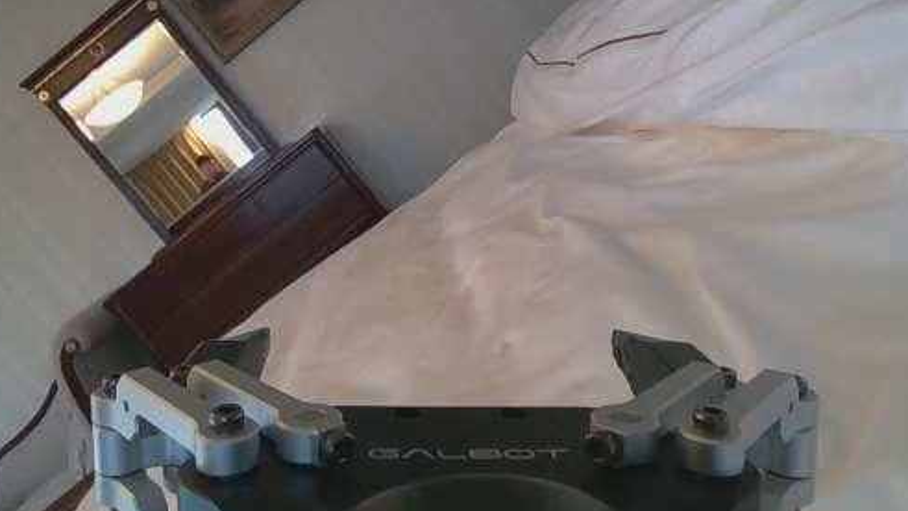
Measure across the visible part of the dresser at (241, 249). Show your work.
True size: about 114.3 cm
Endpoints: (131, 331), (352, 168)
Apparent size = sqrt((352 - 131)^2 + (331 - 168)^2) = 275 px
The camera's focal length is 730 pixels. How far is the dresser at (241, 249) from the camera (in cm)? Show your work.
Distance from the camera = focal length * true size / apparent size = 730 * 114.3 / 275 = 303.4 cm
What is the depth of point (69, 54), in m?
3.283
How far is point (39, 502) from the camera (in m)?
2.963
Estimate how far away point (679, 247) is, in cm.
49.7
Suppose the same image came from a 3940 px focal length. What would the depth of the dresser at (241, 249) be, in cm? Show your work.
Distance from the camera = focal length * true size / apparent size = 3940 * 114.3 / 275 = 1637.6 cm
